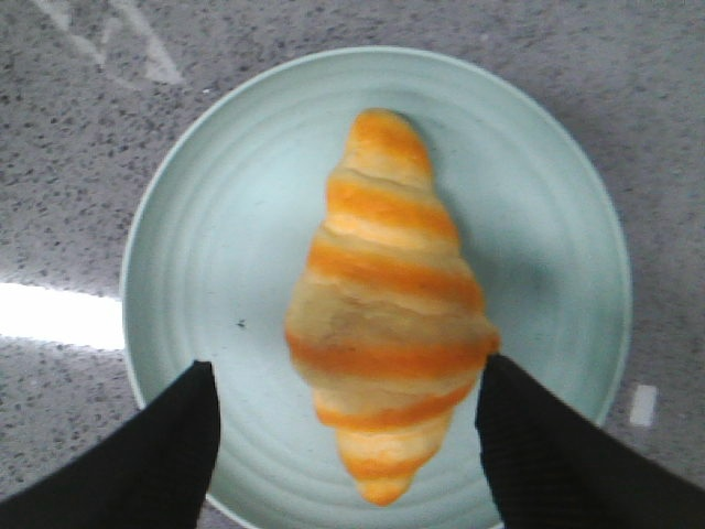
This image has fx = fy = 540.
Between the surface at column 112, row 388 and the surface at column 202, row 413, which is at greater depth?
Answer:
The surface at column 112, row 388.
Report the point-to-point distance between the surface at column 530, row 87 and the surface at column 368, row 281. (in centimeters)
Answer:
12.2 cm.
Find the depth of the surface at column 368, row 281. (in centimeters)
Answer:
19.2 cm.
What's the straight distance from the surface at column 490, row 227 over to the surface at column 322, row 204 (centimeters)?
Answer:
7.5 cm.
